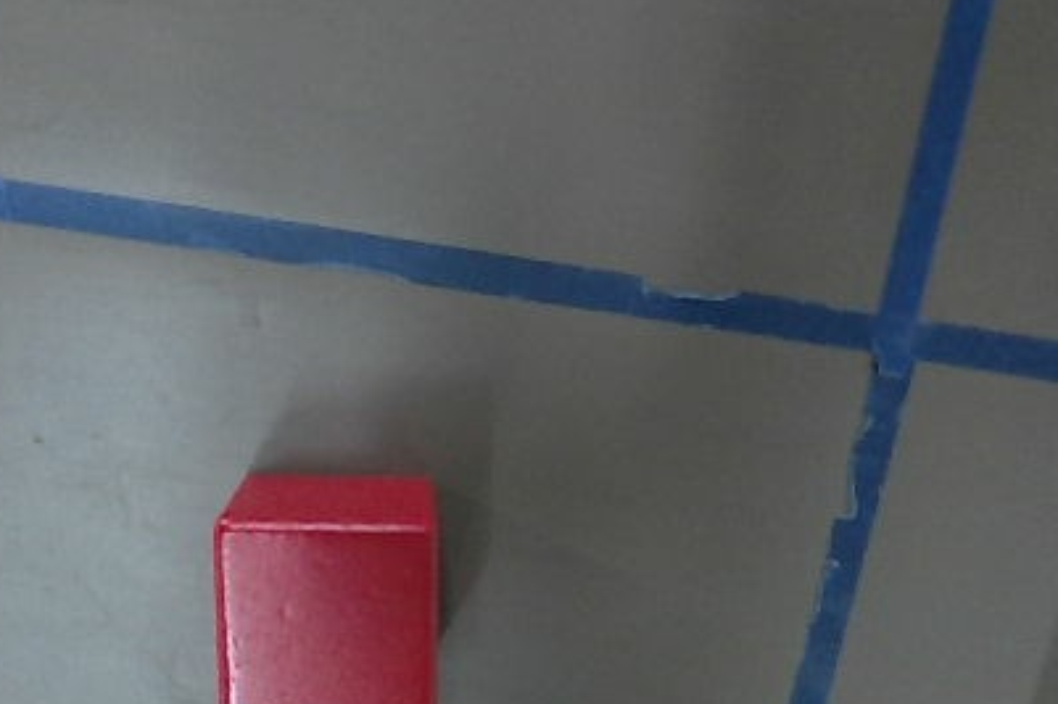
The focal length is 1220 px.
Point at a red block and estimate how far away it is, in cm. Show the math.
Location: (325, 555)
Edges: (217, 601), (436, 601)
Size in pixels = 436 - 217 = 219 px
Actual size ≈ 4.8 cm
Distance from the camera = focal length × actual size / size in pixels = 1220 × 4.8 / 219 = 26.7 cm
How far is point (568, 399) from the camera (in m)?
0.306
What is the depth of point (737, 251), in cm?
29.5
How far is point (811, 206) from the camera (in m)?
0.291
